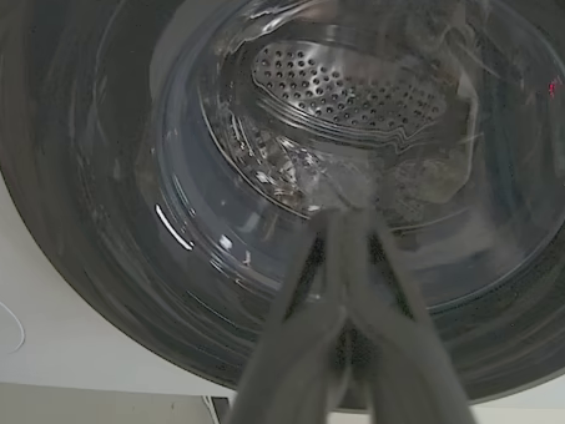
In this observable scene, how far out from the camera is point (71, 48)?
1.208ft

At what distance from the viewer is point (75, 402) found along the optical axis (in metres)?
0.980

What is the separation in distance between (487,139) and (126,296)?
30.2cm

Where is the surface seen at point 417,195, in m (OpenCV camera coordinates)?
(0.107, -0.014, 0.477)

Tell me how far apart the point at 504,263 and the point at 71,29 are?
34.5cm

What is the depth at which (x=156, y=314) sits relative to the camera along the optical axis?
51.1cm

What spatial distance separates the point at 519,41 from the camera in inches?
13.67

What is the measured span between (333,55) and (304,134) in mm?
74

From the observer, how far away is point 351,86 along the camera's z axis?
1.394 ft

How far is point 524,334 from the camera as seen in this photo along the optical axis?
0.466 meters

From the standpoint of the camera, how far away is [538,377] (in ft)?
1.592

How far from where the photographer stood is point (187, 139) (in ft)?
1.459

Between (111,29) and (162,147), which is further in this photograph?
(162,147)

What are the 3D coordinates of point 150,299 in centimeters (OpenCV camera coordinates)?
(-10.2, 6.7, 50.1)

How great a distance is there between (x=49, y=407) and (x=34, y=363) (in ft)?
0.922

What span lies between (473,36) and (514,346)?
250mm

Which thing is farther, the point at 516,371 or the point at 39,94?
the point at 516,371

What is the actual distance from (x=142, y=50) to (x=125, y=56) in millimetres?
11

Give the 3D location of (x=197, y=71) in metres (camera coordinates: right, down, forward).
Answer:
(-0.056, -0.094, 0.404)

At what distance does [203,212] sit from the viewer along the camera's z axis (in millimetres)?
477

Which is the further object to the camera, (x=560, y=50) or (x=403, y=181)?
(x=403, y=181)
